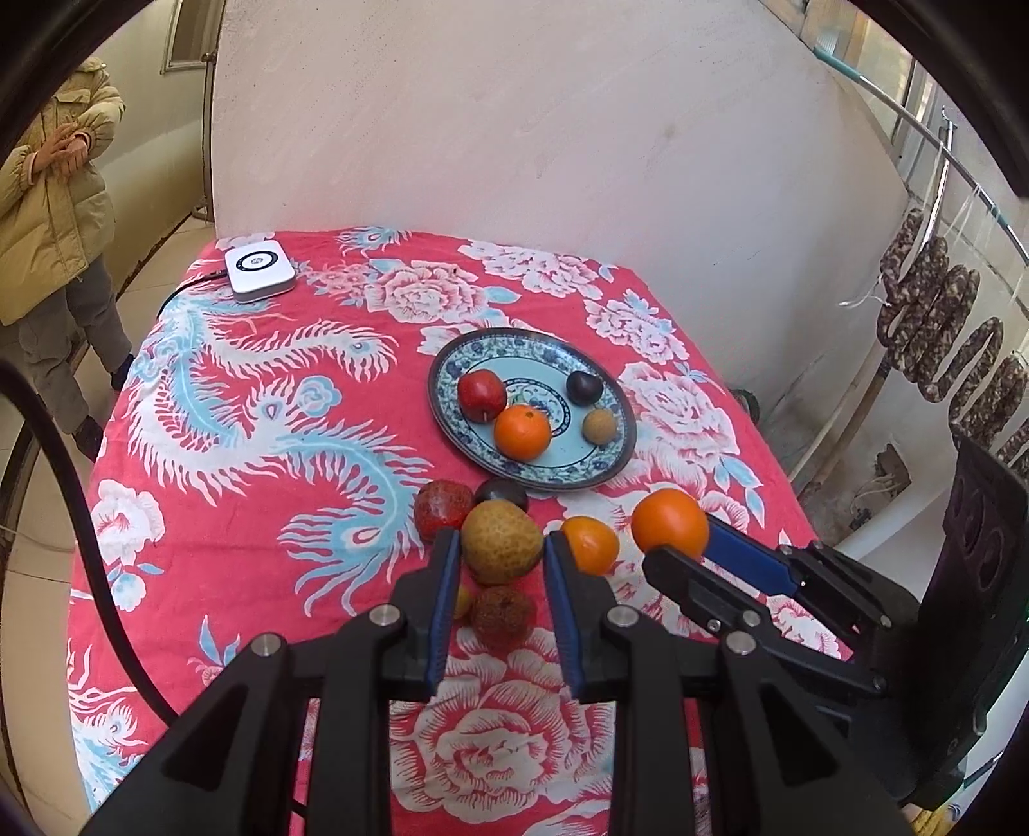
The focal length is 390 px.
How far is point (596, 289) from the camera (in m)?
0.439
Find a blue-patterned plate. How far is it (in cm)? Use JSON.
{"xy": [534, 364], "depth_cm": 30.3}
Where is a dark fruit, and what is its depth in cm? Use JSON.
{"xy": [444, 503], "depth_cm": 18.3}
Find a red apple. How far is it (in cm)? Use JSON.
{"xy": [480, 390], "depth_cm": 23.5}
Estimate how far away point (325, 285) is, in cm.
31.0
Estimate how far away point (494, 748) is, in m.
0.138
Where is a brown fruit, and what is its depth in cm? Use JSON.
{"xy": [501, 541], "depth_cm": 10.9}
